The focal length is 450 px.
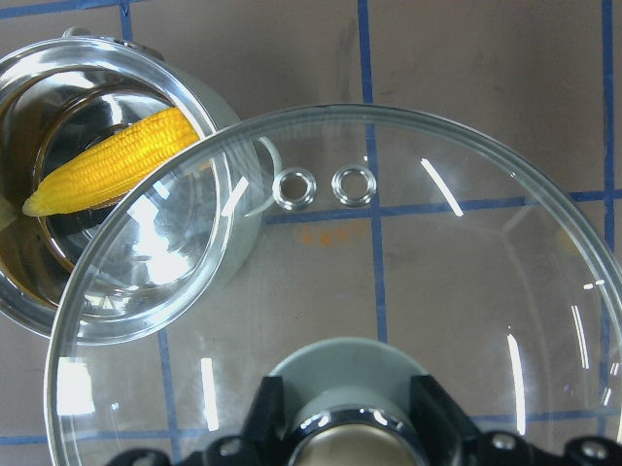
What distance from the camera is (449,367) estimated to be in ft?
1.471

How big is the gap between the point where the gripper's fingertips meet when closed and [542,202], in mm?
108

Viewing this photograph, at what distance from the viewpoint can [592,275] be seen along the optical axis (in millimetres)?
180

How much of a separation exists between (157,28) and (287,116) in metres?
0.349

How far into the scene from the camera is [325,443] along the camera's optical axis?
0.400 feet

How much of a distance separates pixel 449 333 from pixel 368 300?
0.086 meters

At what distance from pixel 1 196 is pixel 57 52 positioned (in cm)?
14.4

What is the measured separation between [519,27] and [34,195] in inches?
19.07

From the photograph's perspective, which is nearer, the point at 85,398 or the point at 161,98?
the point at 85,398

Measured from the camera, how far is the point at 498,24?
44.1cm

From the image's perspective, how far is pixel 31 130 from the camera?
1.324 feet

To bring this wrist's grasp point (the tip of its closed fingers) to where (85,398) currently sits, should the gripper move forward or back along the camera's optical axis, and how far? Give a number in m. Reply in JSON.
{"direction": "forward", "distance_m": 0.031}

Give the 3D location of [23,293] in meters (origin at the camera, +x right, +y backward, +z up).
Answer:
(-0.244, -0.372, -0.053)

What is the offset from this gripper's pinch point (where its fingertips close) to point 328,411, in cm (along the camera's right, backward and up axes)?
(-0.8, 3.0, 0.8)

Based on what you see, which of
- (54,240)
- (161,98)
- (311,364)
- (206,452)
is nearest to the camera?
(206,452)

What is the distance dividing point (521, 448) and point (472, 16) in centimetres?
43.7

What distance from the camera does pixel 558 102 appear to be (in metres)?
0.447

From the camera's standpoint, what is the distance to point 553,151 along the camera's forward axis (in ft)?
1.489

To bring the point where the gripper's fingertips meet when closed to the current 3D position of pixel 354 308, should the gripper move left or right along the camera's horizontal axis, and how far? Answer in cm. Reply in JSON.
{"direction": "right", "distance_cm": 2.6}

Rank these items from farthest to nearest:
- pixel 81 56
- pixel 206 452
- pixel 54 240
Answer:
pixel 54 240
pixel 81 56
pixel 206 452

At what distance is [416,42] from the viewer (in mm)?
447

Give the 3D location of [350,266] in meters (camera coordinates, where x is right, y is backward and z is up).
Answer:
(0.034, -0.456, -0.037)

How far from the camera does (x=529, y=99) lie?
17.65 inches

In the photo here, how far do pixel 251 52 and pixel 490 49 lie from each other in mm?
239

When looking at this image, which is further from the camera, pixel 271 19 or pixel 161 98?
pixel 271 19

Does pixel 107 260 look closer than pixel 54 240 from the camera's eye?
Yes

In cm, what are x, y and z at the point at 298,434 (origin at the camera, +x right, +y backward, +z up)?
(-0.5, -12.7, -5.8)
